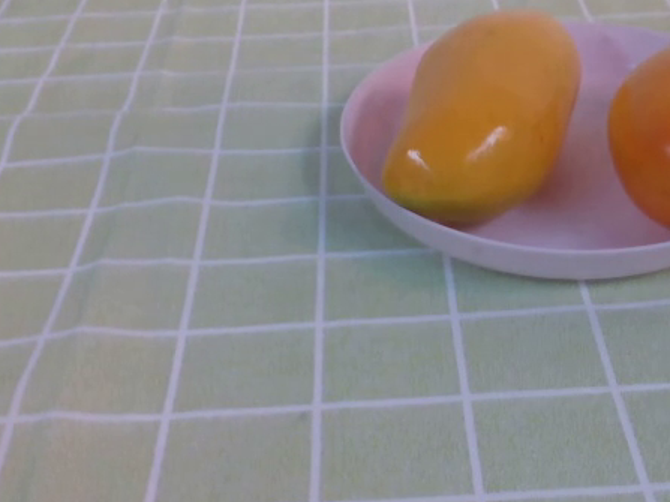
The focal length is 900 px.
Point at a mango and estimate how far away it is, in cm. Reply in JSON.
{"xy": [493, 90], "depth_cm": 33.5}
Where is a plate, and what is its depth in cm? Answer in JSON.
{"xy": [580, 228], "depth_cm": 35.7}
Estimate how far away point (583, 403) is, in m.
0.290
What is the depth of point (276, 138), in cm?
42.1
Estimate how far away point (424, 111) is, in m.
0.337
